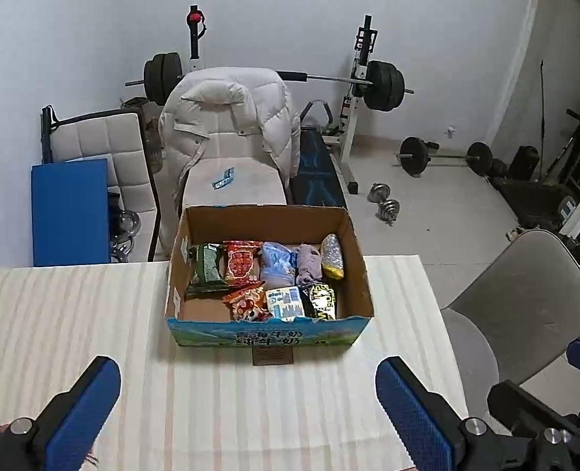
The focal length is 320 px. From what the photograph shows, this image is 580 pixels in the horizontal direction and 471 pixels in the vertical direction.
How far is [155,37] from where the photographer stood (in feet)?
5.128

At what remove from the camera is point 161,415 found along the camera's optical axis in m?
0.429

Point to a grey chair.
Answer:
[525,298]

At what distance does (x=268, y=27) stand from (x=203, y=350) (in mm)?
1887

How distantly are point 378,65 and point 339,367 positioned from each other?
66.47 inches

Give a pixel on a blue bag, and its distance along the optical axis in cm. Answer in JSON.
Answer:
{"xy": [277, 260], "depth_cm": 62.6}

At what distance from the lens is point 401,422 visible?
0.088m

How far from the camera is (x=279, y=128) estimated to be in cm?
131.3

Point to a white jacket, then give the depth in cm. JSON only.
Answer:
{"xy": [229, 121], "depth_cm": 131.5}

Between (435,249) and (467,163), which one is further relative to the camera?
(467,163)

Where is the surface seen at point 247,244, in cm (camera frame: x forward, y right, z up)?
(64.9, -8.6, -1.8)

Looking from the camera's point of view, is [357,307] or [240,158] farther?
[240,158]

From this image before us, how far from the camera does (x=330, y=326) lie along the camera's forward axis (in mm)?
484

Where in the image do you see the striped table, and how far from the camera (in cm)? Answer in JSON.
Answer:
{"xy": [88, 329], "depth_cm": 50.9}

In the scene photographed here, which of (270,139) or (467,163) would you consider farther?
(467,163)

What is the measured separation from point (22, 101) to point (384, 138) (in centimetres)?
235.9

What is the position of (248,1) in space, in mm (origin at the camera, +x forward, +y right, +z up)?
(1528, -188, 1414)

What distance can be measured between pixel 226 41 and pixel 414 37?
4.152 feet

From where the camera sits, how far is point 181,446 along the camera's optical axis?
40.0 centimetres

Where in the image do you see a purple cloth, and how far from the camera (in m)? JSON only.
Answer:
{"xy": [308, 263], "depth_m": 0.619}

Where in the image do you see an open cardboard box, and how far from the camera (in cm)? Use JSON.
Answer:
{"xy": [271, 331], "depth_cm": 48.2}

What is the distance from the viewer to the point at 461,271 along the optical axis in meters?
1.684

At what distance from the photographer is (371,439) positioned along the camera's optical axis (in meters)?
0.446
